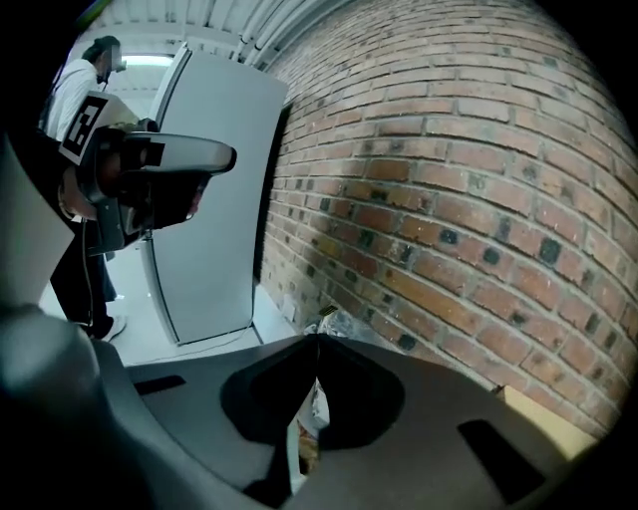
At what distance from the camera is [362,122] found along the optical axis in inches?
12.94

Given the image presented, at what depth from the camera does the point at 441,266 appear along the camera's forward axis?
0.788ft

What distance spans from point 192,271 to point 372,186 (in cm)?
81.4

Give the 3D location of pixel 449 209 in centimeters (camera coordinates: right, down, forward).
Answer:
(24.2, -9.2, 22.1)

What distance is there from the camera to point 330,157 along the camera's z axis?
429mm

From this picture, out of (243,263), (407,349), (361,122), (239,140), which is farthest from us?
(243,263)

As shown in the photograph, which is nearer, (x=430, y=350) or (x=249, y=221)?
(x=430, y=350)

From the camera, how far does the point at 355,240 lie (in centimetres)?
38.7

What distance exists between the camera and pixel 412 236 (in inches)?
11.01

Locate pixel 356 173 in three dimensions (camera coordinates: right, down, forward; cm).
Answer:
(10.1, -23.1, 36.7)

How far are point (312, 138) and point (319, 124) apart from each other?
0.207 ft

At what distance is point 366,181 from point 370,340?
0.415 m

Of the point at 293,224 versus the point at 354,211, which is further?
the point at 293,224

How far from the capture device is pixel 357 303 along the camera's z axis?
0.394 meters

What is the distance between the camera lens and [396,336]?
0.311 meters

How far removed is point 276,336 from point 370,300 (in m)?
0.593

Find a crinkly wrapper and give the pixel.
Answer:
[338, 322]

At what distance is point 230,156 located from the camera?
109 millimetres
